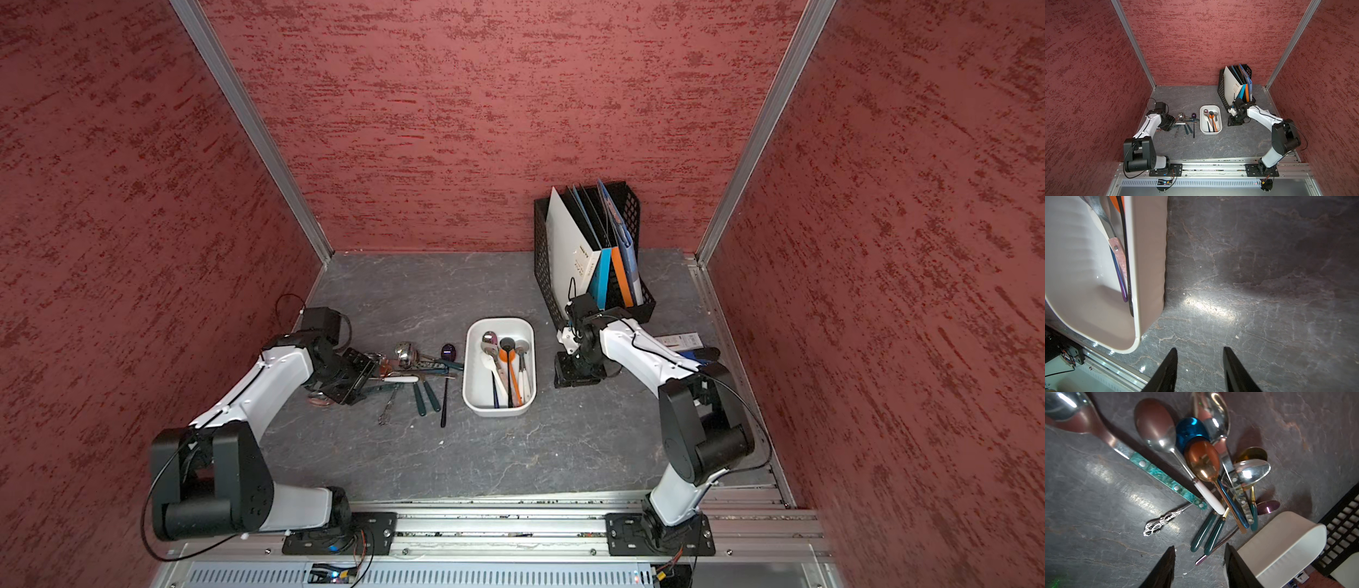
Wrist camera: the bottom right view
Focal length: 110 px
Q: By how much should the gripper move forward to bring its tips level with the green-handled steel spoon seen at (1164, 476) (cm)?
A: About 6.1 centimetres.
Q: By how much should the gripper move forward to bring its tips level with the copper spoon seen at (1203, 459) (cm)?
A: About 6.2 centimetres.
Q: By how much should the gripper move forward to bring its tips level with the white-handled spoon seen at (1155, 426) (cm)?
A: About 5.8 centimetres.
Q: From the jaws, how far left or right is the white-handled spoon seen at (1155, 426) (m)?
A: 0.043 metres left.
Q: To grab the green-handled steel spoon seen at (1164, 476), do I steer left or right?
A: Left.
